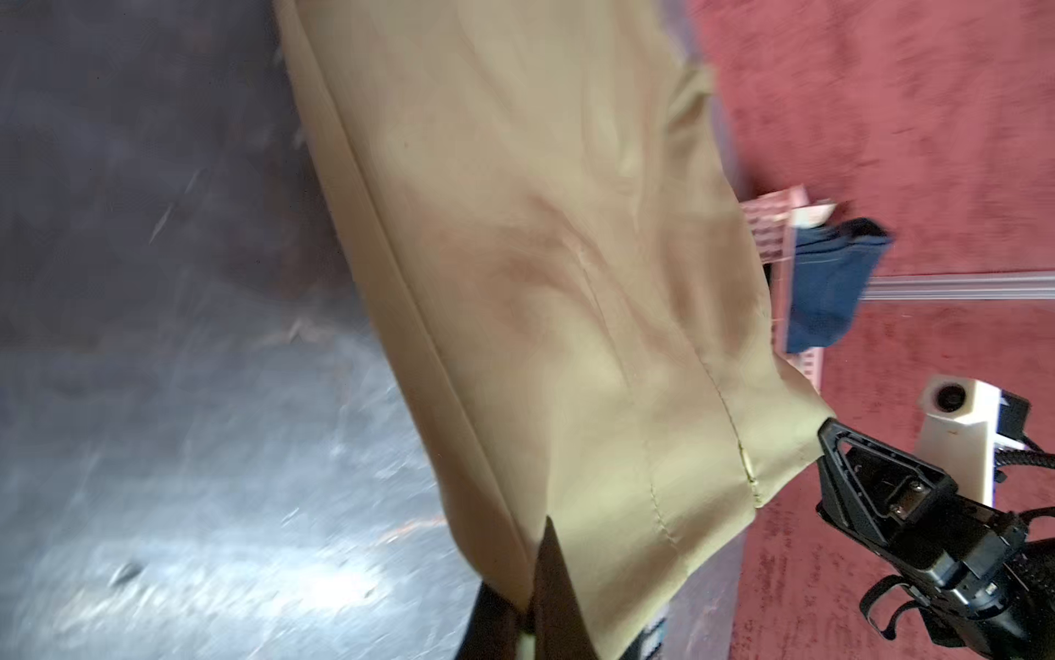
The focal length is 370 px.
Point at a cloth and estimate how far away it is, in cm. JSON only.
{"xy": [837, 253], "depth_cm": 51.6}
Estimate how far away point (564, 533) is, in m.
0.130
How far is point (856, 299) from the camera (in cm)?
61.1
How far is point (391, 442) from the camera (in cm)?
18.4
